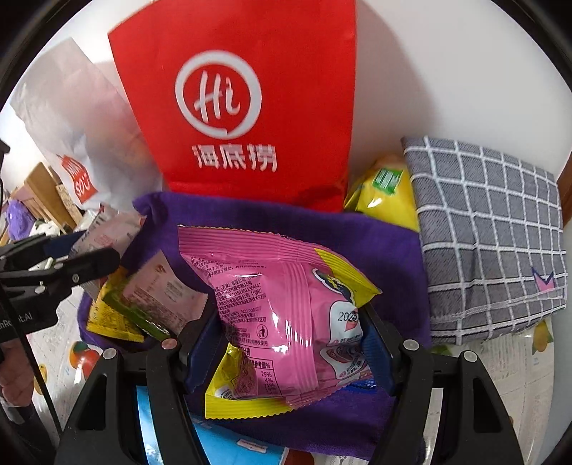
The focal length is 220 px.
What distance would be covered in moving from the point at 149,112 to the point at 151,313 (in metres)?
0.197

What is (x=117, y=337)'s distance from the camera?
0.525ft

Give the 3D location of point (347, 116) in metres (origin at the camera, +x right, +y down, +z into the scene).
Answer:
(0.044, -0.099, 0.148)

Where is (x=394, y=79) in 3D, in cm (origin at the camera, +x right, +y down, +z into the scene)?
(12.3, -19.4, 18.6)

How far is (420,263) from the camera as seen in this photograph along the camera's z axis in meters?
0.180

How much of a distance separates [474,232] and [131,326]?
1.221ft

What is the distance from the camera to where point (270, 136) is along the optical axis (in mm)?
173

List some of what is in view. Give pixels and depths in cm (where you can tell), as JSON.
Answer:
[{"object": "pink snack pack", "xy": [282, 304], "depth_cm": 8.2}, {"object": "grey checked cloth", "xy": [486, 235]}, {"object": "yellow snack bag", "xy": [389, 193], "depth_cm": 21.7}]

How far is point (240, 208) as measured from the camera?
0.789 ft

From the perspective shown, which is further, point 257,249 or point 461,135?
point 461,135

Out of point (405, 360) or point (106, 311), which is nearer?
point (405, 360)

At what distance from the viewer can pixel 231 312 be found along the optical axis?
8.9cm

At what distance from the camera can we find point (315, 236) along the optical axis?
228 mm

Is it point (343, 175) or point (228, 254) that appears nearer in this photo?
point (228, 254)

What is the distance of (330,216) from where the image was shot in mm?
220

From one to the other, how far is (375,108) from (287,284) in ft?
0.832

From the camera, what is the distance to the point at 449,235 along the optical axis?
0.174 m

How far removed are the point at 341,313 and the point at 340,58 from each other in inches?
6.22
